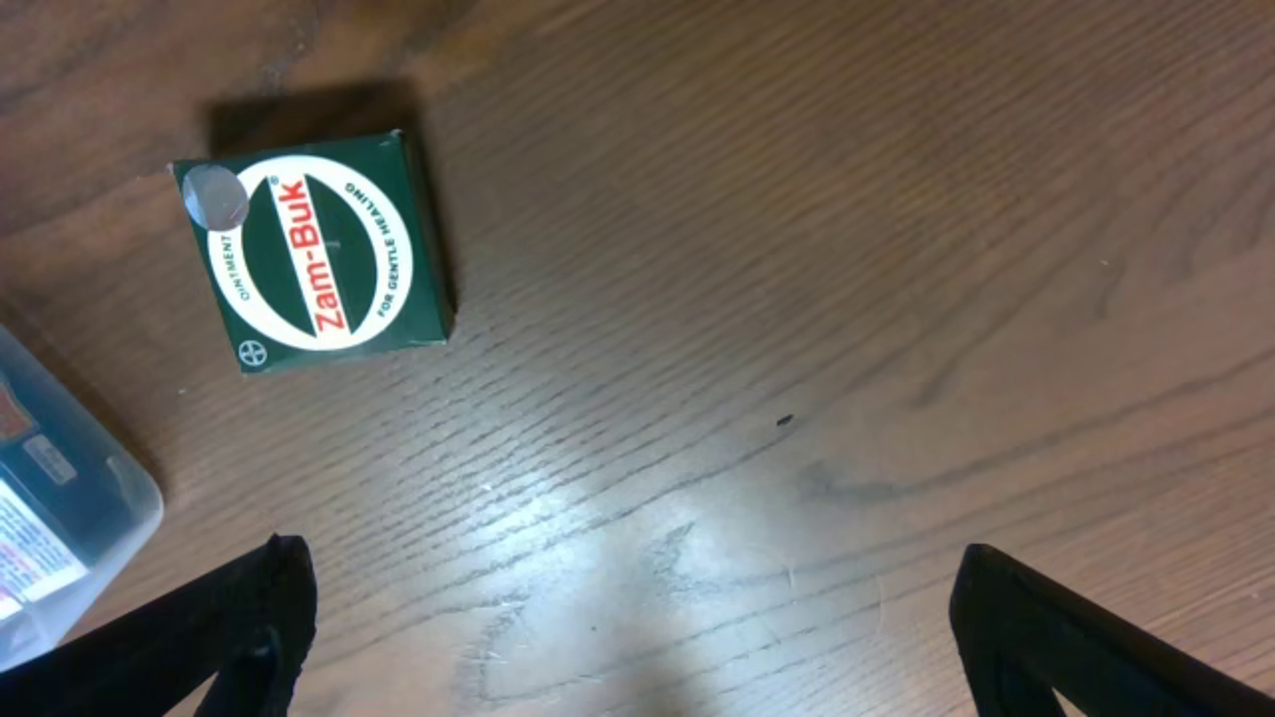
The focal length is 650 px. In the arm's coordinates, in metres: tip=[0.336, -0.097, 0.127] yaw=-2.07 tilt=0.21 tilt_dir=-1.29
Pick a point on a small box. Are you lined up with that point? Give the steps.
Small box: pixel (325, 269)
Where the gripper would land: (574, 343)
Offset right in the image ≈ -0.072 m
Offset up in the image ≈ 0.031 m
Image right, in the arm's axes = (cos(yaw), sin(yaw)) = (cos(-2.07), sin(-2.07)) = (-0.479, -0.878)
Image up, in the arm's axes = (-sin(yaw), cos(yaw)) = (0.878, -0.479)
Move = offset right × image right + offset up × image up = -0.072 × (-0.479, -0.878) + 0.031 × (0.878, -0.479) = (0.062, 0.048) m
New position = tip + move = (0.336, -0.097) + (0.062, 0.048) = (0.398, -0.049) m
Distance to move = √(0.062² + 0.048²) = 0.078 m
Lined up (within 0.02 m)? 0.078 ≥ 0.02, so no
